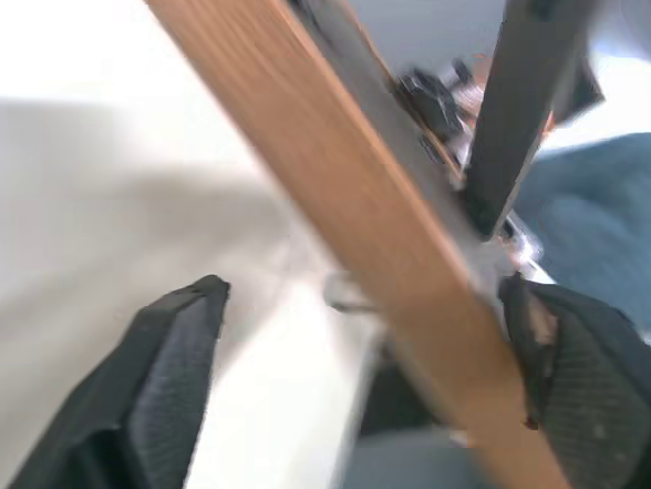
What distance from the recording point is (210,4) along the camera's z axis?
7.3cm

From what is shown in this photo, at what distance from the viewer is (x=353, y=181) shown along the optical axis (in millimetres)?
80

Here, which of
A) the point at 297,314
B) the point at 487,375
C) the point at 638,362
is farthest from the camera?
the point at 297,314

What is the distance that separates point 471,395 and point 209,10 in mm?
88

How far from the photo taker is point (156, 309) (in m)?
0.079

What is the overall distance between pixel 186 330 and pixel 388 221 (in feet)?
0.137

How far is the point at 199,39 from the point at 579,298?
0.084m

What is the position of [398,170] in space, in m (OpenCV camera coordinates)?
(0.013, -0.013, 0.079)

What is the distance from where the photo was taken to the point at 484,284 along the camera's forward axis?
0.090m

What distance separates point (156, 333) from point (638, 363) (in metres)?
0.075

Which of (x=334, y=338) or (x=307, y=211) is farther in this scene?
(x=334, y=338)

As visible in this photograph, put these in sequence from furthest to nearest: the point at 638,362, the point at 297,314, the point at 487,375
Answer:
the point at 297,314 > the point at 487,375 > the point at 638,362

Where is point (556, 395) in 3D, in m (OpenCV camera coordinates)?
(0.041, 0.027, 0.076)

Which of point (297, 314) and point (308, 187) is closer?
point (308, 187)

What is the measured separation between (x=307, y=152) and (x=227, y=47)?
0.074 ft

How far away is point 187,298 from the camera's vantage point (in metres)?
0.085

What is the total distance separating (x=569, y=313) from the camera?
7.7 centimetres

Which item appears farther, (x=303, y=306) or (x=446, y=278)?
(x=303, y=306)

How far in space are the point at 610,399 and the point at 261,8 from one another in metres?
0.082

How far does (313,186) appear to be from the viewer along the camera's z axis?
82mm

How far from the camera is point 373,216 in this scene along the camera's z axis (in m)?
0.082

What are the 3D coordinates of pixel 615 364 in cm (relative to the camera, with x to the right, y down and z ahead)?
(4.3, 1.8, 6.4)

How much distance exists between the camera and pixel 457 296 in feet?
0.279
